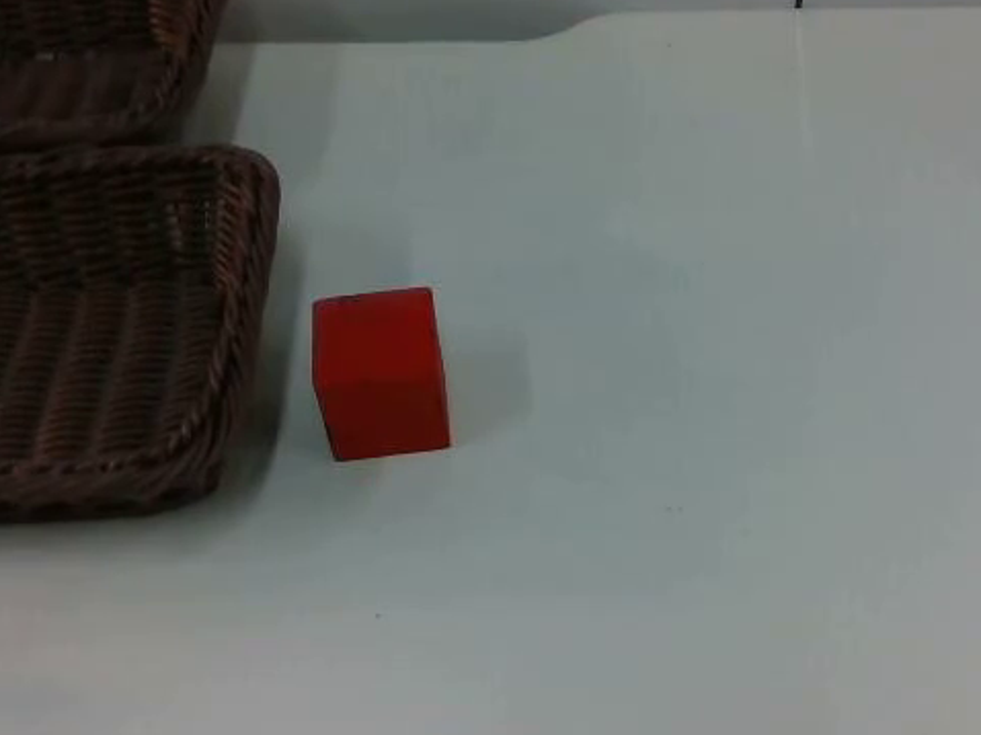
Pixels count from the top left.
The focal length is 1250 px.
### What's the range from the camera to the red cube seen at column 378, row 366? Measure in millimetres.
483 mm.

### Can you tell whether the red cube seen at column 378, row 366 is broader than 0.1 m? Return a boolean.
False

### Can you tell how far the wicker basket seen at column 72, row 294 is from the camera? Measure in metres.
0.576 m.

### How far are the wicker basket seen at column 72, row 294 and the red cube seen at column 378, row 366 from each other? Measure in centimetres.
18.2 cm.

